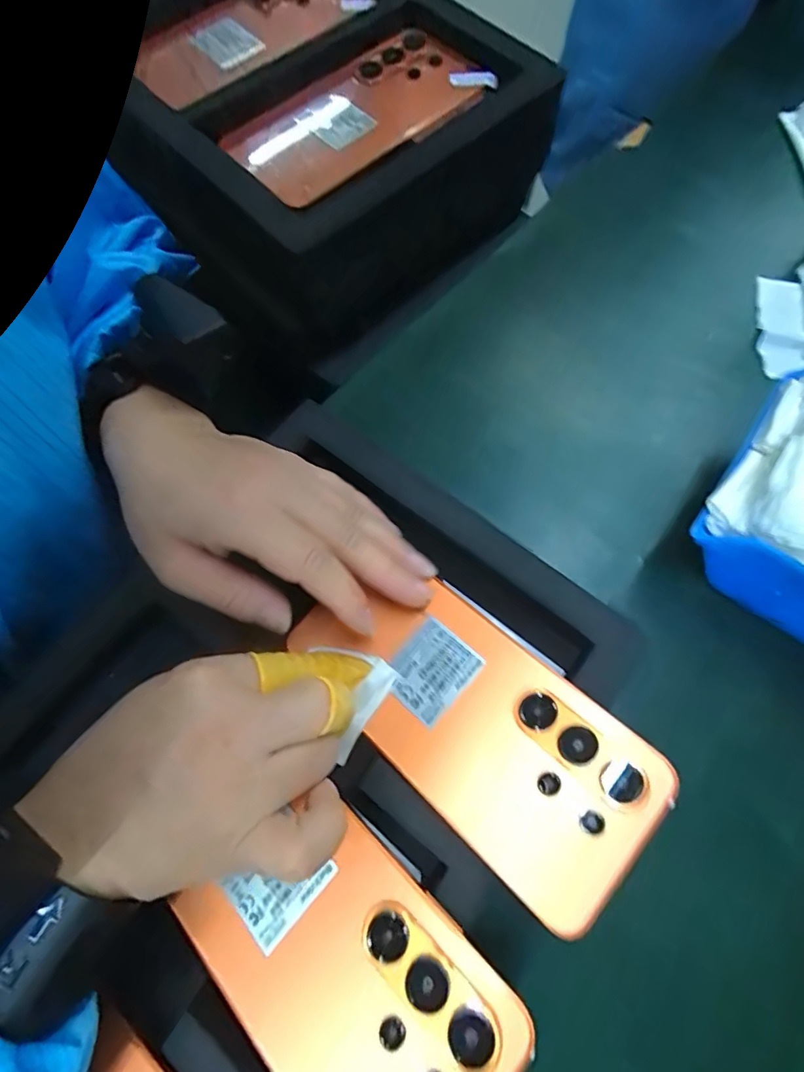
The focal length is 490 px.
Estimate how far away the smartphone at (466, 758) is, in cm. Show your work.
Opposite edges: (308, 612), (597, 918)
Actual size across the line of sight: about 19.2 cm
Apparent size = sqrt((597 - 308)^2 + (918 - 612)^2) = 421 px
Distance = focal length * actual size / apparent size = 490 * 19.2 / 421 = 22.3 cm
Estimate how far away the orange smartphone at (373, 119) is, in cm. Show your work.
Opposite edges: (256, 179), (464, 56)
Actual size across the line of sight: about 15.5 cm
Apparent size = sqrt((464 - 256)^2 + (179 - 56)^2) = 242 px
Distance = focal length * actual size / apparent size = 490 * 15.5 / 242 = 31.4 cm
